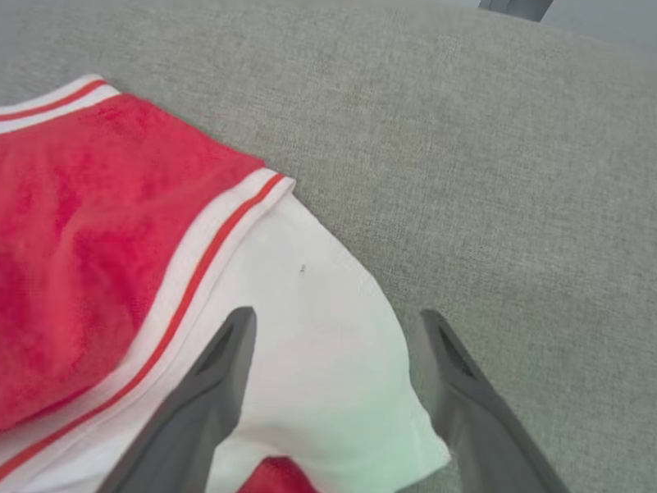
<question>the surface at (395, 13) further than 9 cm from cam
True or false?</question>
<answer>true</answer>
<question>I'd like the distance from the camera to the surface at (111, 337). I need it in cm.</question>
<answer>14.8 cm</answer>
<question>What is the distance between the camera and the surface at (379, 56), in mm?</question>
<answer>213 mm</answer>
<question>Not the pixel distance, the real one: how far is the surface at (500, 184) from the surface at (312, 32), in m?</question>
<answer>0.126 m</answer>
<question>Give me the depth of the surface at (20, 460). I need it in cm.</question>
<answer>13.1 cm</answer>
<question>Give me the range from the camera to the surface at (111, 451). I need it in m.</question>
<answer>0.133 m</answer>
